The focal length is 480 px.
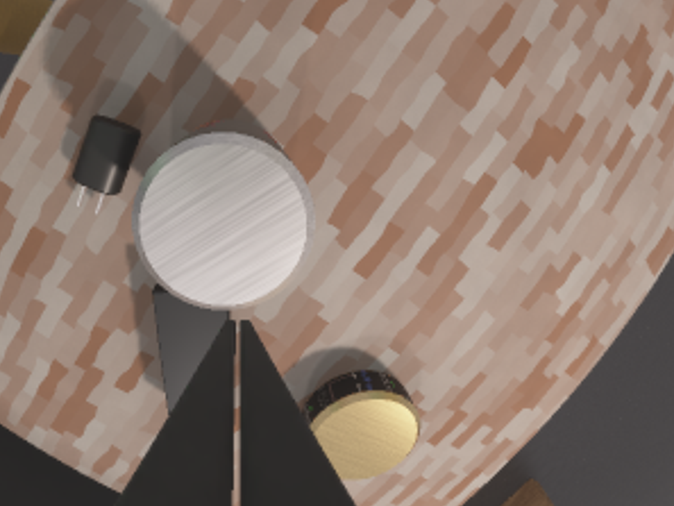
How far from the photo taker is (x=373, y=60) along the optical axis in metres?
0.278

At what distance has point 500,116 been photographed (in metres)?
0.305

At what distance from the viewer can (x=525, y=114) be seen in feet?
1.012

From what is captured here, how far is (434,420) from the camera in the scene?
1.238 feet

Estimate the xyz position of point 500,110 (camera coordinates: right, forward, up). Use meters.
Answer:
(0.112, 0.304, 0.093)

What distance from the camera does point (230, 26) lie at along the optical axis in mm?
255

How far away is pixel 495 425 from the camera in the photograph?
1.294 feet

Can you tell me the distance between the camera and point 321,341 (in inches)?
13.09

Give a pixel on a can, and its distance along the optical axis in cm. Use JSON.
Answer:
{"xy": [223, 216], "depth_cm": 18.1}

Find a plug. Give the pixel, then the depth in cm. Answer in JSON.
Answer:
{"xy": [105, 157], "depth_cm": 24.1}

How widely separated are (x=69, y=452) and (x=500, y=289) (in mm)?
363

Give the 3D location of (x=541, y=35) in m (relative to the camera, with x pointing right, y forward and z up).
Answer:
(0.147, 0.293, 0.145)

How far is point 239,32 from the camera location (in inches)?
10.14
